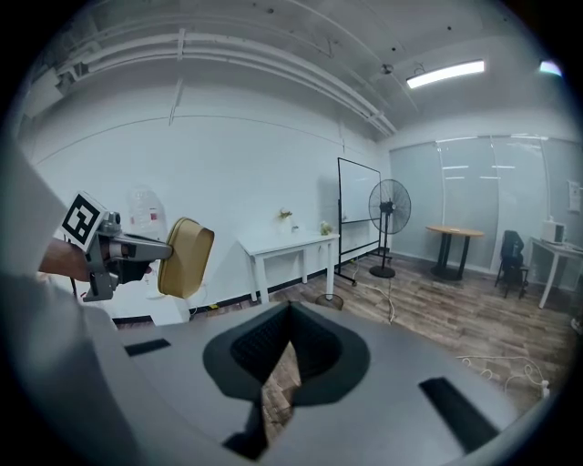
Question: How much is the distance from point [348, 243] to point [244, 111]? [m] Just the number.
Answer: 2.54

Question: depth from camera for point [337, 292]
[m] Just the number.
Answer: 1.60

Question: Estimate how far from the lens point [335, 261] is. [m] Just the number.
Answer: 2.27

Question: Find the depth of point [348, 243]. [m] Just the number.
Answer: 2.39

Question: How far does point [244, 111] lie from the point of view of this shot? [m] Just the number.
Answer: 1.24

